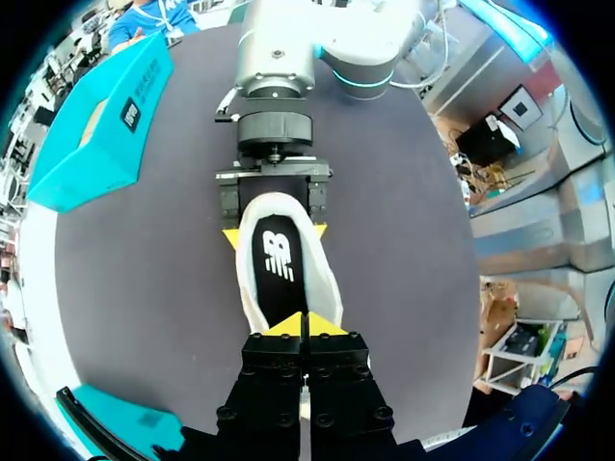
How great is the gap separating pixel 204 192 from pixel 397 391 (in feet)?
1.514

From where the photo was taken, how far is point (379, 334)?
0.268 meters

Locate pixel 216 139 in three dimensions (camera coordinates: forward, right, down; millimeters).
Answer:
(293, -152, -153)

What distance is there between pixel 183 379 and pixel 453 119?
2.611m

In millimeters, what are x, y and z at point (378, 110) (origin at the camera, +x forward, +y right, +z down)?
(362, 151, -257)

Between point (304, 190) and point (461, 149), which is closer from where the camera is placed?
point (304, 190)

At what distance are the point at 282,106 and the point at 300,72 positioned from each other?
0.056 metres

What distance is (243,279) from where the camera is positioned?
0.584ft

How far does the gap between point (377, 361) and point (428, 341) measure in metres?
0.109

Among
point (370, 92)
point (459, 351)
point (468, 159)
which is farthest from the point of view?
point (468, 159)

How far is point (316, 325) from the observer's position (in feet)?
0.321

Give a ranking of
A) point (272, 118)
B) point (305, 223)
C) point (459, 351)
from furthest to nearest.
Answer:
point (459, 351) → point (305, 223) → point (272, 118)

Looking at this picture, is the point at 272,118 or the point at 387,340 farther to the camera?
the point at 387,340

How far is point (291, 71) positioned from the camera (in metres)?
0.165

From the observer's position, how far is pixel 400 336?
0.273 m

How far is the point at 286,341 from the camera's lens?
0.082m

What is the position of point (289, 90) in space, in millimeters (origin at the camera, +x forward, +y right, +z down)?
(181, -19, -150)

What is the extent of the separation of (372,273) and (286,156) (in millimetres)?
201

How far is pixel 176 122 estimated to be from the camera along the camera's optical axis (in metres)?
0.290

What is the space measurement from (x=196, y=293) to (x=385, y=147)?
39.7 centimetres

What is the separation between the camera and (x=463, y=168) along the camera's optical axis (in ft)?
4.536

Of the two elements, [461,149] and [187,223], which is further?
[461,149]

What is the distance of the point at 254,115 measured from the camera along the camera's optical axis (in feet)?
0.462
